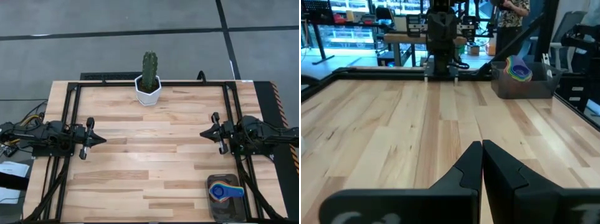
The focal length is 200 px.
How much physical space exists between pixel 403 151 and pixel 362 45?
423.8 centimetres

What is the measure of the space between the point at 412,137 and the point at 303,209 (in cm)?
20.3

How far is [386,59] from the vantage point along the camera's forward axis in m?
2.90

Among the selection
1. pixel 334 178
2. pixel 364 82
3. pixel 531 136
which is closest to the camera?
pixel 334 178

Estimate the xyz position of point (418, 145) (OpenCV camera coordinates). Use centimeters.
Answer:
(-6.2, 6.5, 39.8)

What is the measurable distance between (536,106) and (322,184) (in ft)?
1.72

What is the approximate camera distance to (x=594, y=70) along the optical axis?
71.1 centimetres

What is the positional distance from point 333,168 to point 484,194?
248 mm

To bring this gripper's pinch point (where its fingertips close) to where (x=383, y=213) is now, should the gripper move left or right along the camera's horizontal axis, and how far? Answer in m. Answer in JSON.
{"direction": "left", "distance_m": 0.029}

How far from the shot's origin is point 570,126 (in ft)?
1.53

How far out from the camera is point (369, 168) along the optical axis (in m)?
0.34

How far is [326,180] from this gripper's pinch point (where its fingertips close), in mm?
306

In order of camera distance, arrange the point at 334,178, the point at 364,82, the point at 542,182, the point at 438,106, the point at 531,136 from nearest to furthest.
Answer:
the point at 542,182
the point at 334,178
the point at 531,136
the point at 438,106
the point at 364,82

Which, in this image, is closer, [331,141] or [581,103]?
[331,141]

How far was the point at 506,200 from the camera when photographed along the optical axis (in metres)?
0.07

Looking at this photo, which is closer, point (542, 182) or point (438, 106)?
point (542, 182)

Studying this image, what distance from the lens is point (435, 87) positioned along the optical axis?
27.37 inches

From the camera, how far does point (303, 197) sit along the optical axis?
0.947 ft

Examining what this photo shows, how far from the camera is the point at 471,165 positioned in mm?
74

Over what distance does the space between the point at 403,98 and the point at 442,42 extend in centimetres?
21.5

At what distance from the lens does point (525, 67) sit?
60.8 cm

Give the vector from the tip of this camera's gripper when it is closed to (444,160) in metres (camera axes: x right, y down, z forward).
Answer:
(-0.027, 0.065, 0.249)

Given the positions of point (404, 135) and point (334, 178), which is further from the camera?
point (404, 135)

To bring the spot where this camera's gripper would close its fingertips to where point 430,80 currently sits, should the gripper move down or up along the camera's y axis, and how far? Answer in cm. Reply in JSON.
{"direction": "up", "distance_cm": 13.7}

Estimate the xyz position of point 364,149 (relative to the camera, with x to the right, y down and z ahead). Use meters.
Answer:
(-0.160, 0.071, 0.386)

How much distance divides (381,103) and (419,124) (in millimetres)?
165

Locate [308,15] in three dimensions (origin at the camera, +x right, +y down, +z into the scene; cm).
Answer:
(-240.2, -164.5, 356.0)
